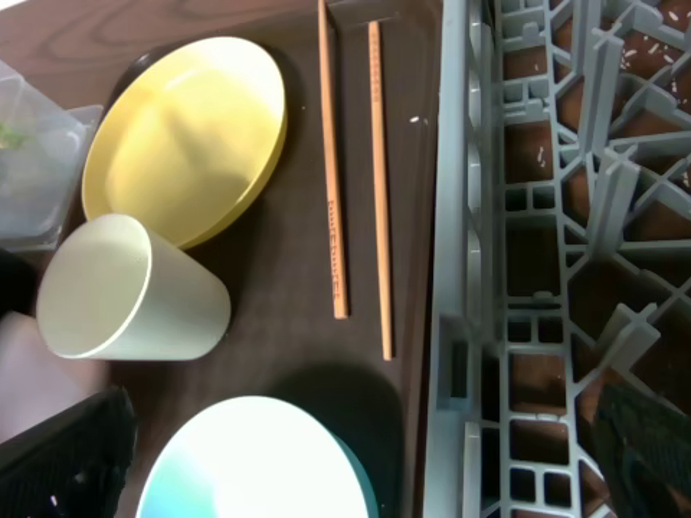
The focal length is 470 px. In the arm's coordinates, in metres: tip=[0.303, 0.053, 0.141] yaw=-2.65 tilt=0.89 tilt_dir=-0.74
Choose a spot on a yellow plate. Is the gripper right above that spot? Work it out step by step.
Yellow plate: pixel (190, 135)
Spot straight below the gripper: (419, 436)
Gap right in the image: about -0.199 m
Gap up in the image: about 0.226 m
Image right, in the arm's axes = (cos(yaw), sin(yaw)) = (cos(-2.65), sin(-2.65)) = (-0.882, -0.472)
Image up, in the arm's axes = (-sin(yaw), cos(yaw)) = (0.472, -0.882)
Move = gap right * image right + gap up * image up = -0.199 * (-0.882, -0.472) + 0.226 * (0.472, -0.882) = (0.282, -0.105) m
Target = tip + move = (0.303, 0.053) + (0.282, -0.105) = (0.585, -0.052) m
Distance to move = sqrt(0.282^2 + (-0.105)^2) = 0.301 m
Lined up (within 0.02 m)? 0.301 >= 0.02, so no
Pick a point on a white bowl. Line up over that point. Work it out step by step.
White bowl: pixel (254, 462)
Spot straight below the gripper: (419, 436)
Gap right in the image: about -0.109 m
Gap up in the image: about -0.010 m
Image right, in the arm's axes = (cos(yaw), sin(yaw)) = (cos(-2.65), sin(-2.65)) = (-0.882, -0.472)
Image up, in the arm's axes = (-sin(yaw), cos(yaw)) = (0.472, -0.882)
Move = gap right * image right + gap up * image up = -0.109 * (-0.882, -0.472) + (-0.010) * (0.472, -0.882) = (0.091, 0.060) m
Target = tip + move = (0.303, 0.053) + (0.091, 0.060) = (0.394, 0.113) m
Distance to move = sqrt(0.091^2 + 0.060^2) = 0.109 m
Lined up already (within 0.02 m)? 0.109 >= 0.02, so no
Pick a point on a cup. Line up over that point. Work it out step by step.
Cup: pixel (101, 307)
Spot straight below the gripper: (419, 436)
Gap right in the image: about -0.181 m
Gap up in the image: about 0.066 m
Image right, in the arm's axes = (cos(yaw), sin(yaw)) = (cos(-2.65), sin(-2.65)) = (-0.882, -0.472)
Image up, in the arm's axes = (-sin(yaw), cos(yaw)) = (0.472, -0.882)
Move = gap right * image right + gap up * image up = -0.181 * (-0.882, -0.472) + 0.066 * (0.472, -0.882) = (0.191, 0.027) m
Target = tip + move = (0.303, 0.053) + (0.191, 0.027) = (0.494, 0.080) m
Distance to move = sqrt(0.191^2 + 0.027^2) = 0.193 m
Lined up already (within 0.02 m)? 0.193 >= 0.02, so no
